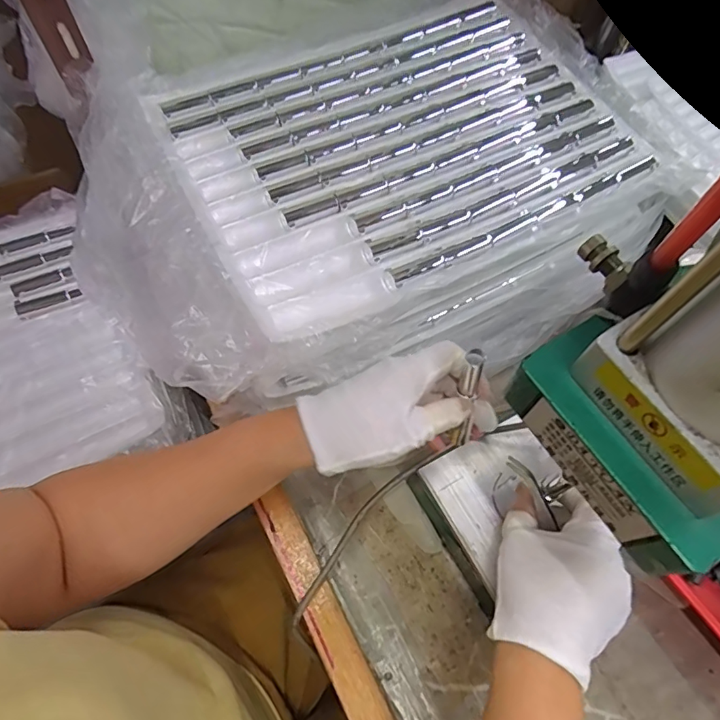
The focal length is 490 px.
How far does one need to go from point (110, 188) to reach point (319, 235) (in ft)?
0.620

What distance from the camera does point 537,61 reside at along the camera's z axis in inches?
19.94

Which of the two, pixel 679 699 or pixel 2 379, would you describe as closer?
pixel 679 699

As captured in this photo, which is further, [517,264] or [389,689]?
[517,264]

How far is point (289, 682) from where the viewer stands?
18.36 inches

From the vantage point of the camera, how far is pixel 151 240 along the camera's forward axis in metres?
0.393

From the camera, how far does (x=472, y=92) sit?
48.8 centimetres

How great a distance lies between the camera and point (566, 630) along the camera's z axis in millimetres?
287

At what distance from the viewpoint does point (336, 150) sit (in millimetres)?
440

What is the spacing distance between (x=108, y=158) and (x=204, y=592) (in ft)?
1.330

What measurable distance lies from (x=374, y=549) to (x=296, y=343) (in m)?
0.194

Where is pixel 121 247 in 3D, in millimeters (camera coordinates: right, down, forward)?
(-196, -93, 403)

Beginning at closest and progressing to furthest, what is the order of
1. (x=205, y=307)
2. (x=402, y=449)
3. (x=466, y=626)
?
(x=402, y=449) → (x=205, y=307) → (x=466, y=626)

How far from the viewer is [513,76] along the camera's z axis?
1.642ft

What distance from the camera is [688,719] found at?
37.1 cm

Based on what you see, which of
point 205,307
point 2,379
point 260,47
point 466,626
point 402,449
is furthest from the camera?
point 260,47

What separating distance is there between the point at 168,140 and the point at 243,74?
0.118 metres

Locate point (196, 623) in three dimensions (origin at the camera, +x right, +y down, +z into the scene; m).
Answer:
(-0.151, 0.244, 0.459)

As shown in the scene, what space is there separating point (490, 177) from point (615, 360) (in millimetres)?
311

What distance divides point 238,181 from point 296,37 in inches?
9.54

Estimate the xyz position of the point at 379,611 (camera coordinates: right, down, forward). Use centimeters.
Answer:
(1.6, 20.0, 39.4)

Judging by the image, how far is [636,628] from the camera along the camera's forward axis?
39.4 centimetres

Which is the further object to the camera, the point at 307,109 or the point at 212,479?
the point at 307,109
